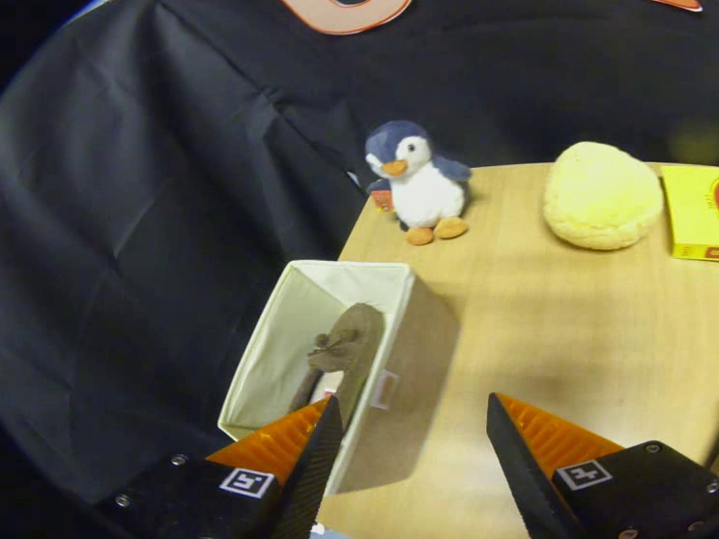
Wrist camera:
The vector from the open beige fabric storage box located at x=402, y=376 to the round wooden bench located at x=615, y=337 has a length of 26.3 centimeters.
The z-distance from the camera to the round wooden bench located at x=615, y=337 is 28.0 centimeters.
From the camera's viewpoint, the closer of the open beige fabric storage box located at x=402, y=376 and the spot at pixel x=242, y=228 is the open beige fabric storage box located at x=402, y=376.
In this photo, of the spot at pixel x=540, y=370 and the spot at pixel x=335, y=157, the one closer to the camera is the spot at pixel x=540, y=370.
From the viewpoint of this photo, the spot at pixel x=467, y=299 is 43.5 centimeters away.
